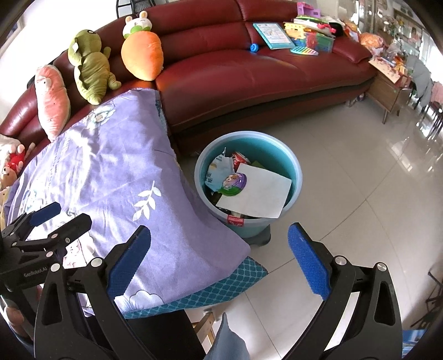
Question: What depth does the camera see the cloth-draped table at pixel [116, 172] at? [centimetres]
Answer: 31.1 centimetres.

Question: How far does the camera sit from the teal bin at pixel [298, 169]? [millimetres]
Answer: 338 millimetres.

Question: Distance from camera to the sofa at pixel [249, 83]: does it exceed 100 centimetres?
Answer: No.

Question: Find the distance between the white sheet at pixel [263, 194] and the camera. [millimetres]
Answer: 341 millimetres.

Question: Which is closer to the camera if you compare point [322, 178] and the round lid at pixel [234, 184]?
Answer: The round lid at pixel [234, 184].

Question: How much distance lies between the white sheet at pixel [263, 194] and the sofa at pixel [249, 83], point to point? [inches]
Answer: 19.9 inches.

